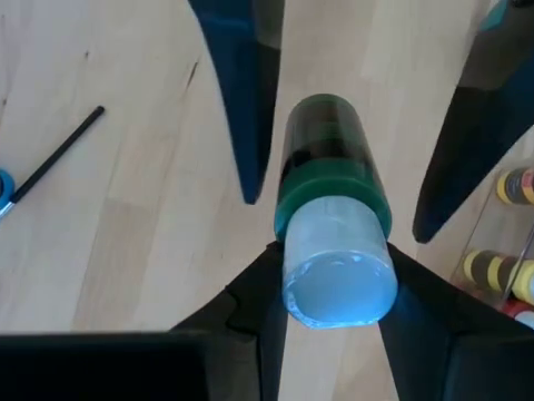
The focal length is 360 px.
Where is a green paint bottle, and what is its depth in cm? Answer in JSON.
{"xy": [332, 217], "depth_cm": 8.8}
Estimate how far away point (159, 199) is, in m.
0.31
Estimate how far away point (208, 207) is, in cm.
31.6
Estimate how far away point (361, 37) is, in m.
0.33
